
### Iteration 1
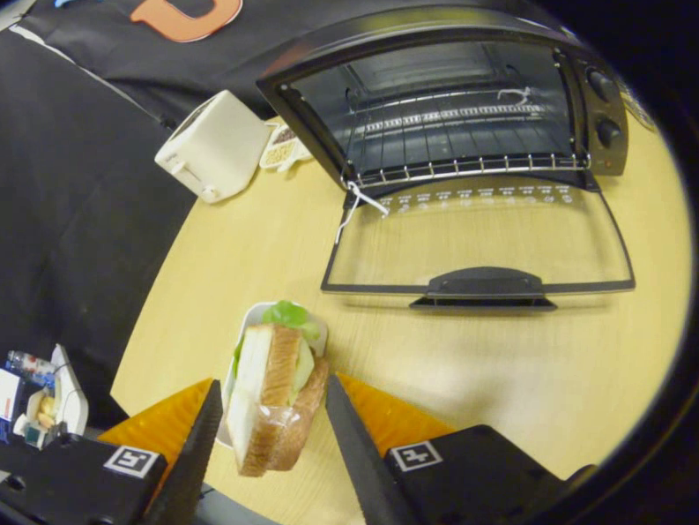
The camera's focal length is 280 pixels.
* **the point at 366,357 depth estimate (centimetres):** 24
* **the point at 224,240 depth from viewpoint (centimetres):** 43
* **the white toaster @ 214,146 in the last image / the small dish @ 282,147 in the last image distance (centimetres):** 13

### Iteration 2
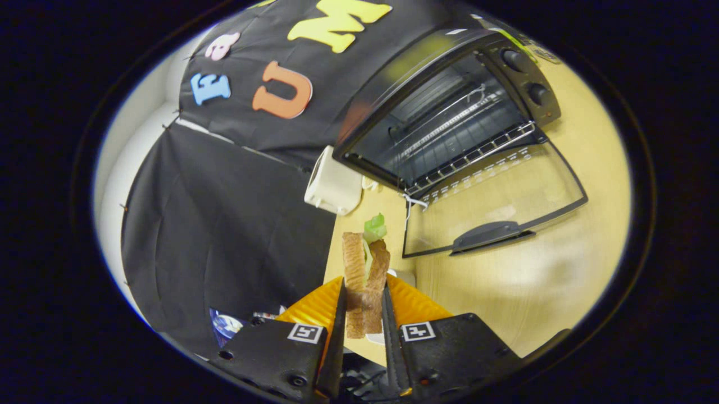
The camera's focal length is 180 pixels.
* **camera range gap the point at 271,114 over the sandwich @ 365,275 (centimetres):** 57

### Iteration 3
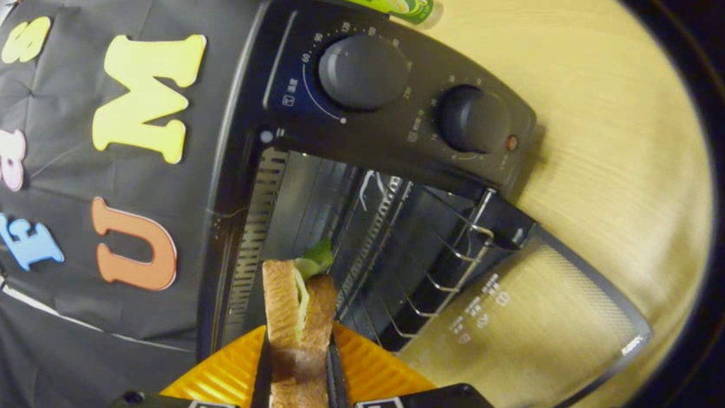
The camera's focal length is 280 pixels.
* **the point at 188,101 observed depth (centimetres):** 51
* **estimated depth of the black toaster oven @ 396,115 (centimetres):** 13
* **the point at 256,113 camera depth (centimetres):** 11
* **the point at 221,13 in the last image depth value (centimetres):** 44
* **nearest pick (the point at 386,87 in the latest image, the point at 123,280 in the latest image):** point at 386,87 in the latest image
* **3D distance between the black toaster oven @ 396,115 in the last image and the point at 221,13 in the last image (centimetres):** 65
